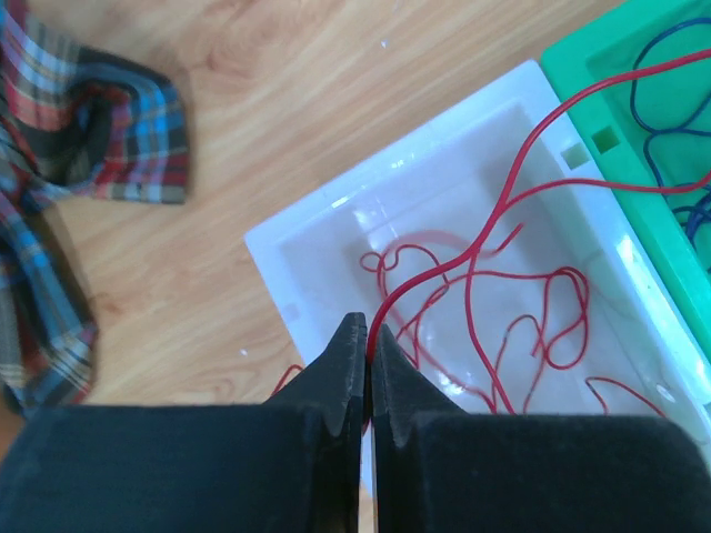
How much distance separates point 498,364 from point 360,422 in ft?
0.545

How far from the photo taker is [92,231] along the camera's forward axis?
0.985ft

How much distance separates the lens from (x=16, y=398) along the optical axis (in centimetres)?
28.4

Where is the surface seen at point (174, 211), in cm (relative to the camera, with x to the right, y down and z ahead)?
(-10.5, -3.2, 28.3)

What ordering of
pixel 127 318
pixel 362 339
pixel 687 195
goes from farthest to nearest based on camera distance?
pixel 127 318 > pixel 687 195 > pixel 362 339

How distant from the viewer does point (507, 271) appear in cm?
22.7

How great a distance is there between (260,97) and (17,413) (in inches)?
9.26

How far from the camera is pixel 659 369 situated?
15.9 cm

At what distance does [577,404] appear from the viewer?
0.219 metres

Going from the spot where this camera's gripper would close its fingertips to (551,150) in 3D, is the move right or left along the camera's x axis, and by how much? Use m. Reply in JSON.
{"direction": "right", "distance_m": 0.058}

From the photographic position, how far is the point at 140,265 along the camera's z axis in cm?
29.1

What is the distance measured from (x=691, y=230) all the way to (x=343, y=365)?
7.05 inches

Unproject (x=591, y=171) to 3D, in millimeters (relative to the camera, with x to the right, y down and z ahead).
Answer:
(73, -29, 146)

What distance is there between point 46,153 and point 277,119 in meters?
0.131

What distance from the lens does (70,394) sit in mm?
294

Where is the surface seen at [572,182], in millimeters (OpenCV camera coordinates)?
(68, -26, 148)

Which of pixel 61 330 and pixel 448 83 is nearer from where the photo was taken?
pixel 448 83

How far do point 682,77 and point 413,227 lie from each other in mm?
134

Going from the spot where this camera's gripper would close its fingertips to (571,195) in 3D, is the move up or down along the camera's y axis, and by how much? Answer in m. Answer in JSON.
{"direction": "up", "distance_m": 0.043}

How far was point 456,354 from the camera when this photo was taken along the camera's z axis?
0.236 metres

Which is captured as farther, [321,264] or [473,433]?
[321,264]

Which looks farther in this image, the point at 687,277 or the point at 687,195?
the point at 687,195

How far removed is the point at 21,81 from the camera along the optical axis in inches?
9.46

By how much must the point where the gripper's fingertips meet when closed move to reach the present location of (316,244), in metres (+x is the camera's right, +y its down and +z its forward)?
(-0.020, -0.029, 0.045)

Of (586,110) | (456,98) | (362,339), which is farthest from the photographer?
(456,98)

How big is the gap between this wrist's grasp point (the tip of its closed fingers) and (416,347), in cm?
9.7

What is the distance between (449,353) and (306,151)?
13.0cm
